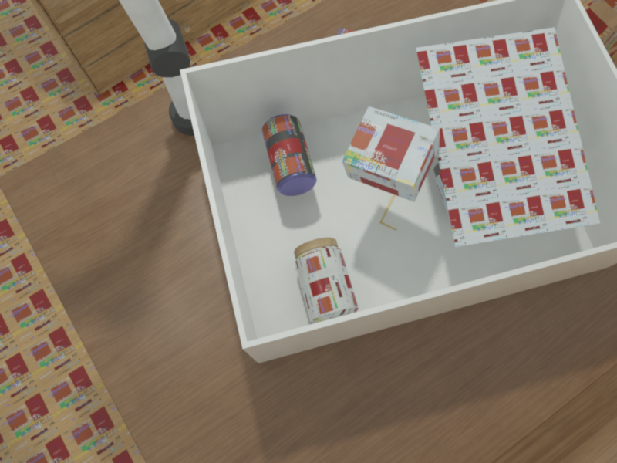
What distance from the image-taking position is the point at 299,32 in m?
1.024

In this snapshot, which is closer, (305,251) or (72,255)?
(305,251)

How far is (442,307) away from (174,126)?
56.5 cm

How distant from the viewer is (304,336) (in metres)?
0.663

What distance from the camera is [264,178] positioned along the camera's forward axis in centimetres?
92.1

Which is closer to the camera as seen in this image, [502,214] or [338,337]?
[502,214]

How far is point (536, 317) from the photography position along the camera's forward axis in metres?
0.849

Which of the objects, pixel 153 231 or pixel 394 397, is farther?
pixel 153 231

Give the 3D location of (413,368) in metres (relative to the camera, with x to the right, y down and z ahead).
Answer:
(0.166, 0.216, 0.822)

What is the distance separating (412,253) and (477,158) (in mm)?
205

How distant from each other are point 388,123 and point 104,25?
4.876ft

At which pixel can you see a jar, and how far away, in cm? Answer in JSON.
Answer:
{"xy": [325, 280], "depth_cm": 78.4}

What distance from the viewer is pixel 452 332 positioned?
841 millimetres

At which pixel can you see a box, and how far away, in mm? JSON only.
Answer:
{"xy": [392, 153], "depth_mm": 695}

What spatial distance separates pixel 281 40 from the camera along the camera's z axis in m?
1.018

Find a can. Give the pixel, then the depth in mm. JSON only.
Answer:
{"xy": [288, 155], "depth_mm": 819}

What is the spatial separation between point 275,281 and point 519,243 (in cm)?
41.8

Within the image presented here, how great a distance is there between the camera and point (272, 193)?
2.993ft

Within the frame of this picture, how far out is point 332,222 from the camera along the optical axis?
896 millimetres

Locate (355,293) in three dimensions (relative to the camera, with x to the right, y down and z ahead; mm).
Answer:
(78, 102, 857)
